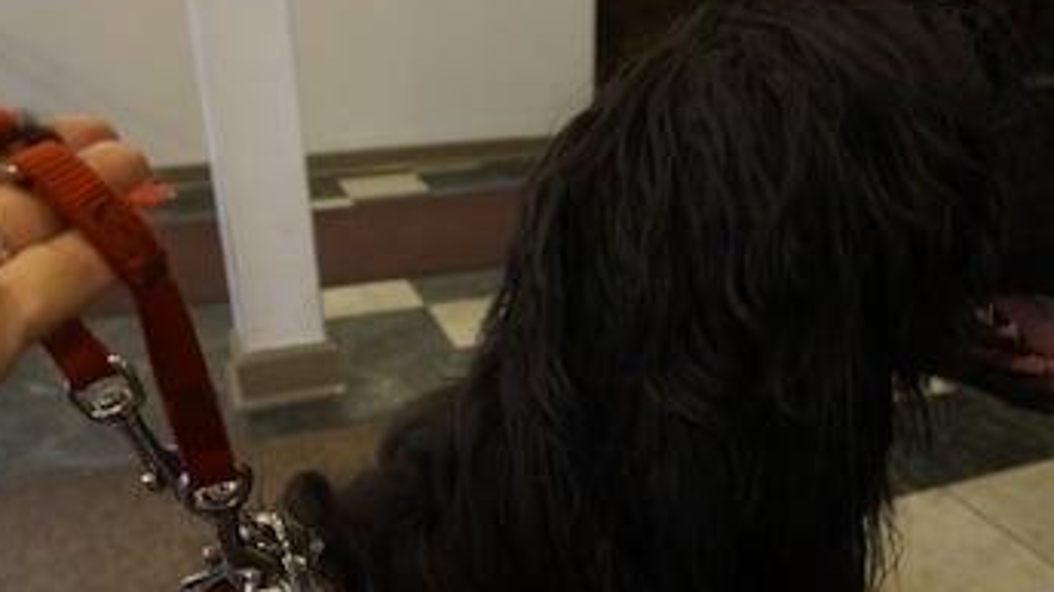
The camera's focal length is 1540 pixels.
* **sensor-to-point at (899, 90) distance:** 64 cm
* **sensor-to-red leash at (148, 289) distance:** 63 cm
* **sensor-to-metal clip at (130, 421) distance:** 64 cm
